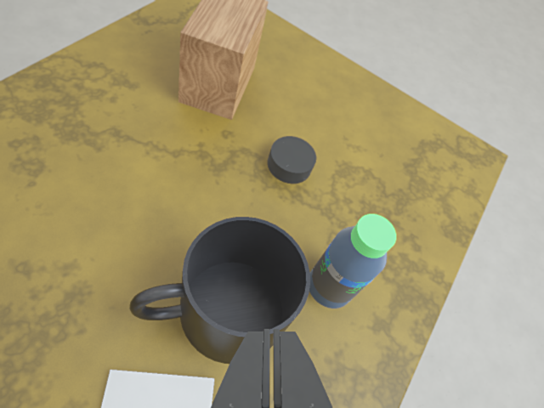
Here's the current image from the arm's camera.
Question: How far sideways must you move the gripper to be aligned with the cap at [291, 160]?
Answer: 2.0 cm right to line up with the cap at [291, 160].

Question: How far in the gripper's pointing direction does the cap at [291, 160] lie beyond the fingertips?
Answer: Around 32.1 cm forward.

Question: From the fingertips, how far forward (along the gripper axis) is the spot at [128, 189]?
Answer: 27.7 cm from the fingertips.

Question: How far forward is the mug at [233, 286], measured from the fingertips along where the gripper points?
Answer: Approximately 21.6 cm.

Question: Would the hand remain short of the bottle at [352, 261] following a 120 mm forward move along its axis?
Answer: yes

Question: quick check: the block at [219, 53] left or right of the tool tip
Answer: Left, I think.

